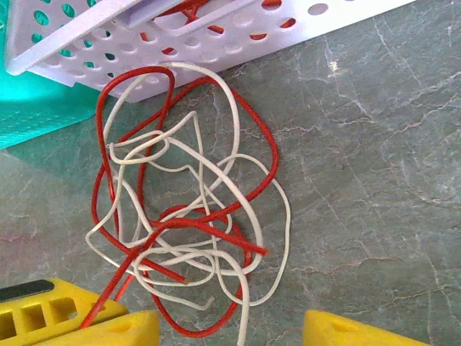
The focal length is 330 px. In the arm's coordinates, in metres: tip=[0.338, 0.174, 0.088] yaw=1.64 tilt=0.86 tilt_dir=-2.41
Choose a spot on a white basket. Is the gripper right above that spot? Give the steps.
White basket: pixel (110, 25)
Spot straight below the gripper: (321, 302)
Error right in the image ≈ -0.059 m
Error up in the image ≈ 0.119 m
Image right, in the arm's axes = (cos(yaw), sin(yaw)) = (cos(1.64), sin(1.64)) = (-0.069, 0.998)
Image up, in the arm's axes = (-sin(yaw), cos(yaw)) = (-0.998, -0.069)
Move = error right * image right + error up * image up = -0.059 * (-0.069, 0.998) + 0.119 * (-0.998, -0.069) = (-0.115, -0.067) m
Goal = tip + move = (0.338, 0.174) + (-0.115, -0.067) = (0.223, 0.107) m
Length of the move = sqrt((-0.115)^2 + (-0.067)^2) = 0.133 m
Lined up (within 0.02 m)? 0.133 >= 0.02, so no
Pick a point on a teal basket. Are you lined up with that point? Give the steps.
Teal basket: pixel (2, 110)
Spot straight below the gripper: (321, 302)
Error right in the image ≈ -0.173 m
Error up in the image ≈ 0.113 m
Image right, in the arm's axes = (cos(yaw), sin(yaw)) = (cos(1.64), sin(1.64)) = (-0.069, 0.998)
Image up, in the arm's axes = (-sin(yaw), cos(yaw)) = (-0.998, -0.069)
Move = error right * image right + error up * image up = -0.173 * (-0.069, 0.998) + 0.113 * (-0.998, -0.069) = (-0.101, -0.180) m
Goal = tip + move = (0.338, 0.174) + (-0.101, -0.180) = (0.237, -0.006) m
Length of the move = sqrt((-0.101)^2 + (-0.180)^2) = 0.206 m
Lined up (within 0.02 m)? 0.206 >= 0.02, so no
